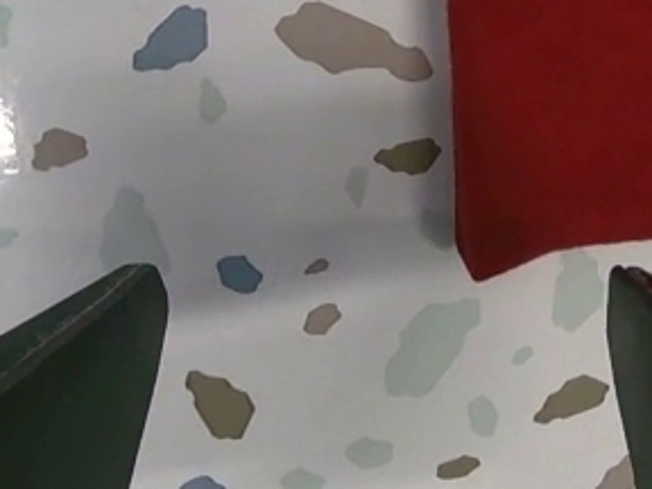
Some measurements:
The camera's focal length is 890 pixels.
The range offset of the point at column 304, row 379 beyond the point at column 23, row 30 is 4 cm.
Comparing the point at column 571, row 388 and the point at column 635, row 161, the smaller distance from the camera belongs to the point at column 635, row 161.
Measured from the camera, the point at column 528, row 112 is 17 cm away.
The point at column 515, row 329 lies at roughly 20 cm from the camera.
